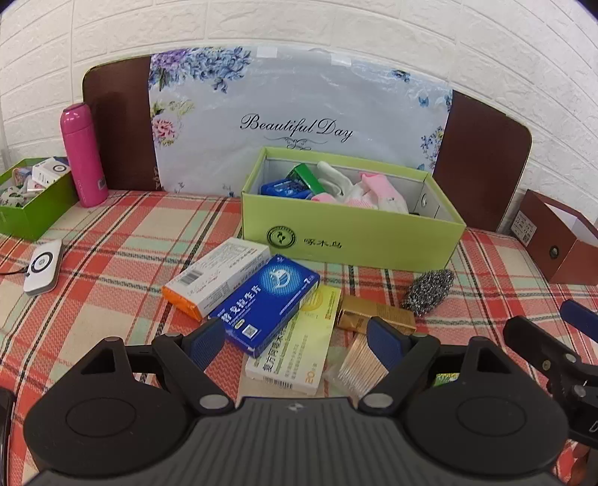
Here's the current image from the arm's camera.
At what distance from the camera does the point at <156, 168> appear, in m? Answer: 0.441 m
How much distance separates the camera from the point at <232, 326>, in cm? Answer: 23.4 cm
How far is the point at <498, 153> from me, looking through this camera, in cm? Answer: 38.5 cm
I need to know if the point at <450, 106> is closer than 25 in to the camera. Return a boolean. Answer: True
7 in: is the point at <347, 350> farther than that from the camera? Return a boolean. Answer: True
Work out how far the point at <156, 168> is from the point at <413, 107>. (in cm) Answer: 44.6 cm
